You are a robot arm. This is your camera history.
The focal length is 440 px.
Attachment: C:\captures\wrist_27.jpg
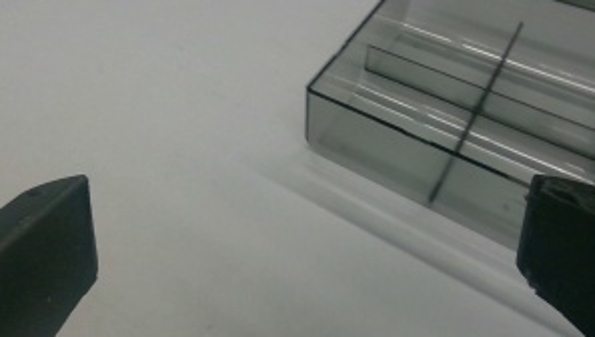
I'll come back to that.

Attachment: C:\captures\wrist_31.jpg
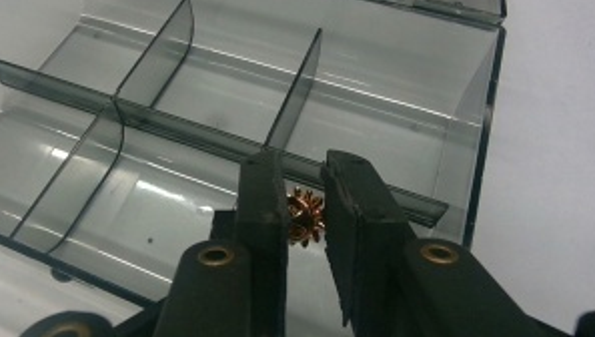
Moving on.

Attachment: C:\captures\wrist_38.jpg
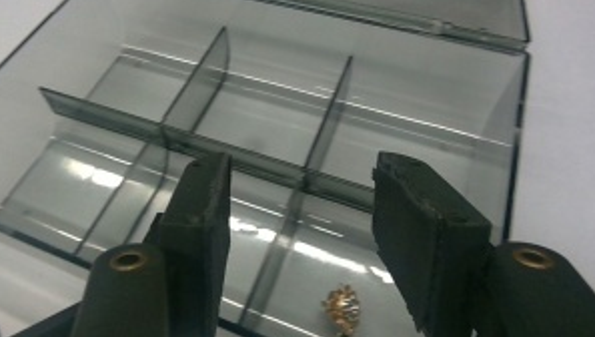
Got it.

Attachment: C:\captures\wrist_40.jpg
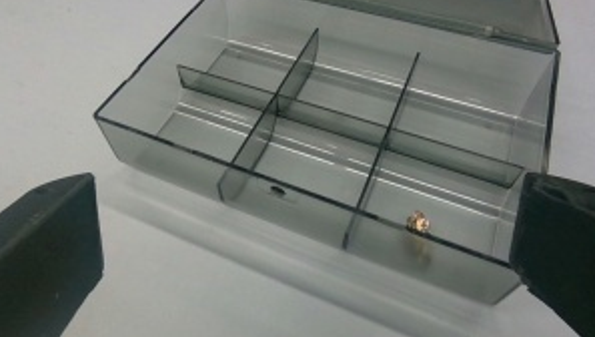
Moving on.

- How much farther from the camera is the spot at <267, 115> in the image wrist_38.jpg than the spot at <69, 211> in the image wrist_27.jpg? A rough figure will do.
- 0.12 m
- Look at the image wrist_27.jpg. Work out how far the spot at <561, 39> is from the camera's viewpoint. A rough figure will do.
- about 0.24 m
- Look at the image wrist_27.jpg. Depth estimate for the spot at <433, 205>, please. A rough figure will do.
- about 0.19 m
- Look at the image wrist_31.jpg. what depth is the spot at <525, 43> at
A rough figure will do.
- about 0.21 m
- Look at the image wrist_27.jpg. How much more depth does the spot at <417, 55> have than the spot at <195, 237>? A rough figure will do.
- about 0.07 m
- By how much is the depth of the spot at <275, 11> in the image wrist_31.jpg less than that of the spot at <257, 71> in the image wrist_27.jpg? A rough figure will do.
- 0.07 m
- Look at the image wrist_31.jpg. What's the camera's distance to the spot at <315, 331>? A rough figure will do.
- about 0.14 m
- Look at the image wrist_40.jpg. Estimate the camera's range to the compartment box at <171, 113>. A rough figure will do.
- about 0.25 m
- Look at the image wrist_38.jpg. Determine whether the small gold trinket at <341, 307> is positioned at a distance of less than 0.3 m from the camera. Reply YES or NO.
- YES
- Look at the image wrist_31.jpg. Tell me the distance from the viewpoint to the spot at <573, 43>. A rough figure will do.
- about 0.21 m
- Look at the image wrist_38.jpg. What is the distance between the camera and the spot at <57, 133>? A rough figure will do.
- about 0.19 m
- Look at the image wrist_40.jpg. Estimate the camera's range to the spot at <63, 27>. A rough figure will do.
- about 0.30 m
